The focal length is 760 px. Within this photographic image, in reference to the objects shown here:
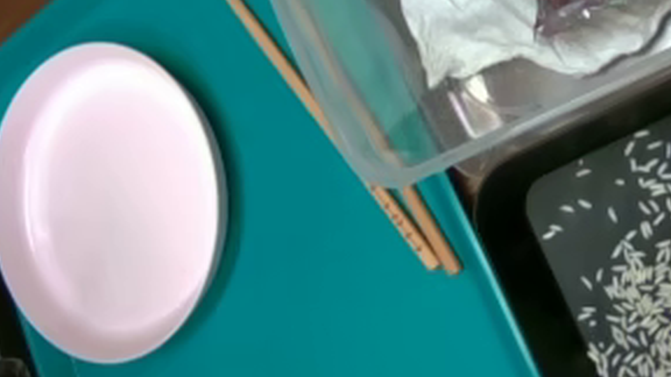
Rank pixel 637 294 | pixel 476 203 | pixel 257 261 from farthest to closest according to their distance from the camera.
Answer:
pixel 257 261 > pixel 476 203 > pixel 637 294

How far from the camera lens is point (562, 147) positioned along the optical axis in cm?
33.1

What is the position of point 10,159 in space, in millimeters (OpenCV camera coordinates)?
(-204, -19, 495)

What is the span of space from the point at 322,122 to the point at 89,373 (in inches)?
9.13

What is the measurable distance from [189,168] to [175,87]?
47 mm

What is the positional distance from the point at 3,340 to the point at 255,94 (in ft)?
0.752

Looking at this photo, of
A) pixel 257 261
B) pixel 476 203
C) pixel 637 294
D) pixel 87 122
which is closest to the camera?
pixel 637 294

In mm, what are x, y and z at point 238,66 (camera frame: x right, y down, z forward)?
(-53, -68, 422)

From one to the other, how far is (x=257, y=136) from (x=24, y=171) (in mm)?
173

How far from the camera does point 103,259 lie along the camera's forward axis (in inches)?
18.79

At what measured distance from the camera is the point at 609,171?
0.322 m

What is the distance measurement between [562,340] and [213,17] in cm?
25.4

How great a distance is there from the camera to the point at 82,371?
0.498 m

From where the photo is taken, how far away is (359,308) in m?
0.391

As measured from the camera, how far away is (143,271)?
1.513ft

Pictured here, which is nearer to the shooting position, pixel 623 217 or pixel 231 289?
pixel 623 217

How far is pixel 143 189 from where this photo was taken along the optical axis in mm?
457

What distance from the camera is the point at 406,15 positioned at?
0.347 meters

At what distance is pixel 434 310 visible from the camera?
1.211 feet

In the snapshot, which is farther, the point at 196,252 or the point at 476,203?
the point at 196,252

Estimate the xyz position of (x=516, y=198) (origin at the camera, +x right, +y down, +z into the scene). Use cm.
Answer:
(8.3, 0.5, 34.2)

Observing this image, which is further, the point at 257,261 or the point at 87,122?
the point at 87,122

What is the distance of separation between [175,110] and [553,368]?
244 mm
